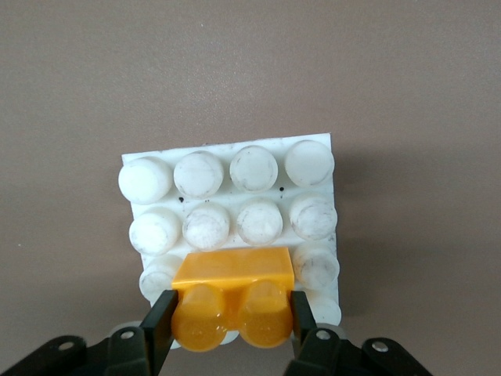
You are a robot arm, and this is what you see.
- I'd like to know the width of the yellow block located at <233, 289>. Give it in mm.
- approximately 52mm
